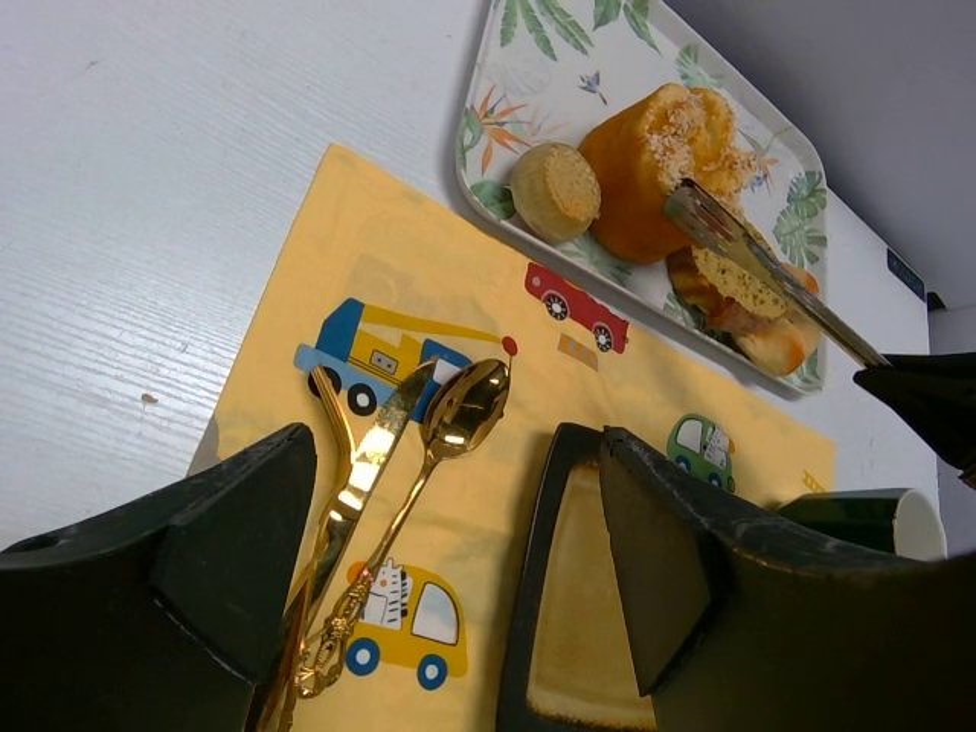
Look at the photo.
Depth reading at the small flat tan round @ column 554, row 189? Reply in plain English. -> Close to 39.3 cm.
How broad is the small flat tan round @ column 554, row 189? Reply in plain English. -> About 6.0 cm.
